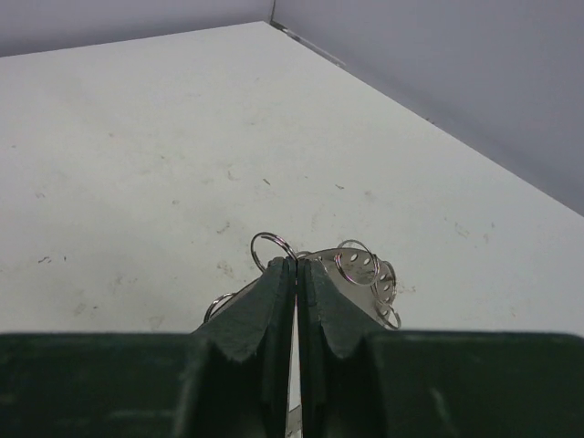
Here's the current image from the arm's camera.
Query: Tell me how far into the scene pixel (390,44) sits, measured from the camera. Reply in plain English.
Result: It's roughly 721 millimetres from the lens.
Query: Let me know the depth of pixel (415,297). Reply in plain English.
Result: It's 393 millimetres away.
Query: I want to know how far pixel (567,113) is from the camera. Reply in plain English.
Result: About 569 millimetres.
